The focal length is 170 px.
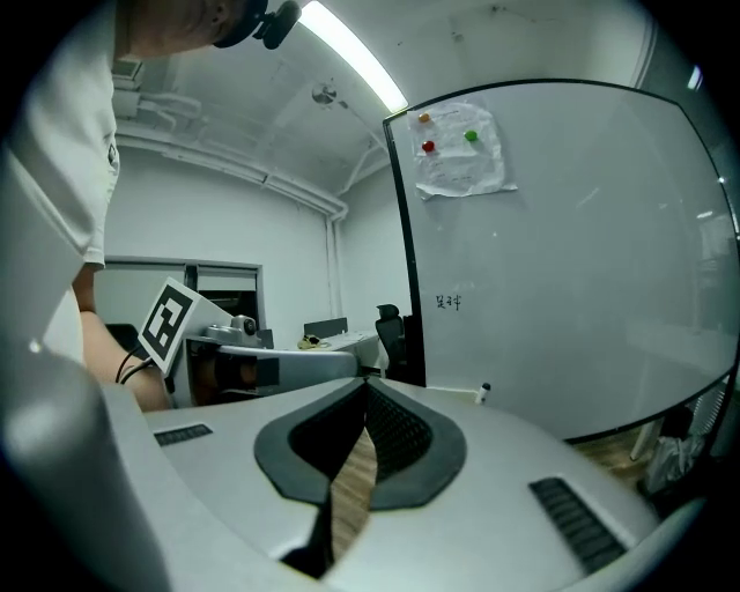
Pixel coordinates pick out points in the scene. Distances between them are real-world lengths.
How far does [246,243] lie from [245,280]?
463 millimetres

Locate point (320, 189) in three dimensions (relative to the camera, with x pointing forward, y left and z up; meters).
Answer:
(2.338, 0.719, 1.531)

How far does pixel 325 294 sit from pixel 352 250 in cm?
86.5

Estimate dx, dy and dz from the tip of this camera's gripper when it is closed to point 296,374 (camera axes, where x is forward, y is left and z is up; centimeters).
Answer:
(0.5, 4.4, -0.5)

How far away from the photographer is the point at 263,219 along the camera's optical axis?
6.641 ft

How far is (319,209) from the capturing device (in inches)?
106.19

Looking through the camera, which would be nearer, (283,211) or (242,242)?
(242,242)

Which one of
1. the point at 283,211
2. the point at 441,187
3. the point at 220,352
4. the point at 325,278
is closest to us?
the point at 220,352

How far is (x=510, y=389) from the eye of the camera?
26.3 centimetres

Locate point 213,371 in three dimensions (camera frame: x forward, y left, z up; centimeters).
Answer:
(9.5, 11.3, -5.8)

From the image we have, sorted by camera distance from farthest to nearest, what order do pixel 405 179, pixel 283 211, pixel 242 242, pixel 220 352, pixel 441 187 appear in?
pixel 283 211, pixel 242 242, pixel 405 179, pixel 441 187, pixel 220 352

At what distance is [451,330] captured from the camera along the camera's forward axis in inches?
13.06

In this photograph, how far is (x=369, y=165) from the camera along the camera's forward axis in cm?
252.2

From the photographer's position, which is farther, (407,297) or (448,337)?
(407,297)

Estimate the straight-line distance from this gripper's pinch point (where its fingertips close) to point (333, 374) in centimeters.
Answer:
2.5

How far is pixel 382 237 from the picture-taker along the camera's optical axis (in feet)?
8.557

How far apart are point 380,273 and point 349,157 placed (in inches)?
80.28

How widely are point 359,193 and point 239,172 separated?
1919 millimetres

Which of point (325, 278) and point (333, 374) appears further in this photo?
point (325, 278)

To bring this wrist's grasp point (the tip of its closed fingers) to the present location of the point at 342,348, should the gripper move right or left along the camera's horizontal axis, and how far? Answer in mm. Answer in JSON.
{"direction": "left", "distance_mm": 295}

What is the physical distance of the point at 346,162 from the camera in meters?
2.595

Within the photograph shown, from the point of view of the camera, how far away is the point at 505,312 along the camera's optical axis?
0.911 ft

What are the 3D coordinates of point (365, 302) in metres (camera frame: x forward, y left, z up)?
(2.729, 0.051, -0.168)

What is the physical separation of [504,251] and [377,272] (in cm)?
237.0

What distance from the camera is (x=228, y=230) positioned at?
5.503 ft

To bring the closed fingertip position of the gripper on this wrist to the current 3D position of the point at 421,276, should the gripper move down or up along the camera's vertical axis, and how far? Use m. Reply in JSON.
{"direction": "up", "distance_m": 0.085}

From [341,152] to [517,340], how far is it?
3.206m
